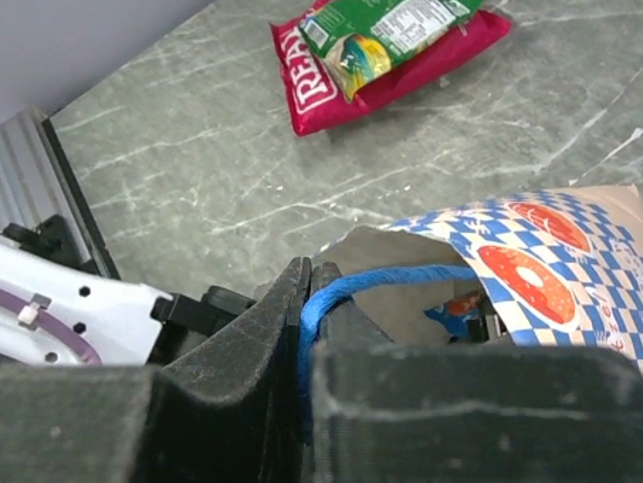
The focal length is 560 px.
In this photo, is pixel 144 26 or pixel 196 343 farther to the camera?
pixel 144 26

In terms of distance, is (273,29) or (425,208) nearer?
(425,208)

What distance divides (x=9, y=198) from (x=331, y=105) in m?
0.455

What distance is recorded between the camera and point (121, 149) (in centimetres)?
71.6

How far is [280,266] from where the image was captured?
601 mm

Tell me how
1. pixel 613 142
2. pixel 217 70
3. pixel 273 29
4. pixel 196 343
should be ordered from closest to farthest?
pixel 196 343
pixel 613 142
pixel 273 29
pixel 217 70

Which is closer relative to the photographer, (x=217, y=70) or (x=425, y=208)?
(x=425, y=208)

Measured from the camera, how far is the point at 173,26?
792mm

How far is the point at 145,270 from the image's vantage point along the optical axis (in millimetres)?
647

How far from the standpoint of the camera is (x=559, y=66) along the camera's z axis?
58.8 cm

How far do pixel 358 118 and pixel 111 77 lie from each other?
1.208 ft

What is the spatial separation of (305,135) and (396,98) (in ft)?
0.358

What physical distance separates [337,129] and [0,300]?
434 millimetres

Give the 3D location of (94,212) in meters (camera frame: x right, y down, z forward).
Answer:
(-0.281, -0.037, 0.694)

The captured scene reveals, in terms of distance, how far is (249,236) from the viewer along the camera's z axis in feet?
2.047

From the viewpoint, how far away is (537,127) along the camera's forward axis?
1.880ft

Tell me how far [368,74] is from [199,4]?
370 mm

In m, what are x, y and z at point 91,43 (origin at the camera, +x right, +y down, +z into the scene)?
(-0.314, -0.270, 0.748)

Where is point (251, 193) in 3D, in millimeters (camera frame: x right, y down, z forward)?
(-79, -55, 640)

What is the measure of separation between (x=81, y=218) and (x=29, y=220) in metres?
0.077

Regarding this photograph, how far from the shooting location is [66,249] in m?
0.679

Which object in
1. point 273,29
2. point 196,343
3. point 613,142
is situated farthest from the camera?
point 273,29

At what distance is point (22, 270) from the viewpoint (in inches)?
10.83
